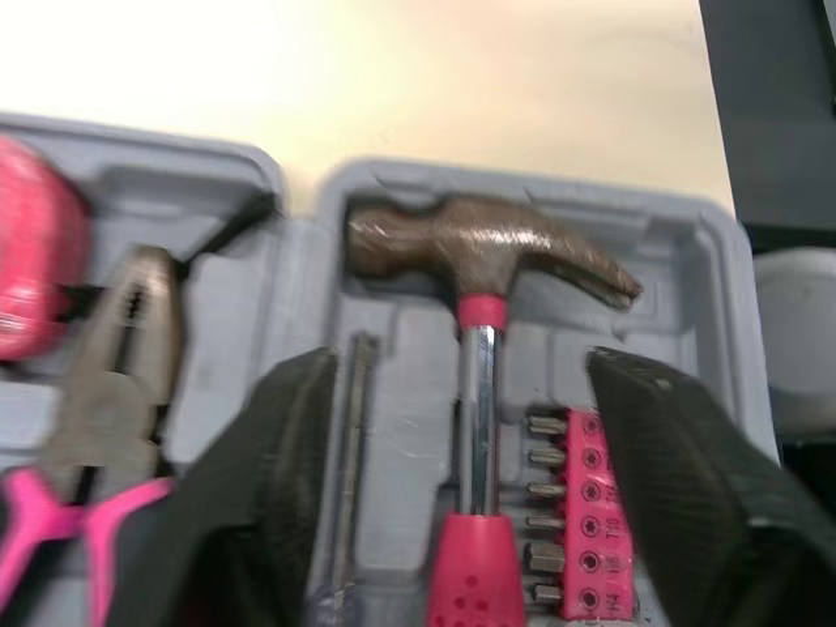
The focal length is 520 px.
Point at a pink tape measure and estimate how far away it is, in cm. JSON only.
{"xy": [29, 268], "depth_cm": 12.1}
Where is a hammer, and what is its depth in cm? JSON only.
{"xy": [482, 254], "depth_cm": 13.4}
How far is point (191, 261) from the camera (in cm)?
13.4
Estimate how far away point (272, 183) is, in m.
0.13
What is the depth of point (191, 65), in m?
0.17
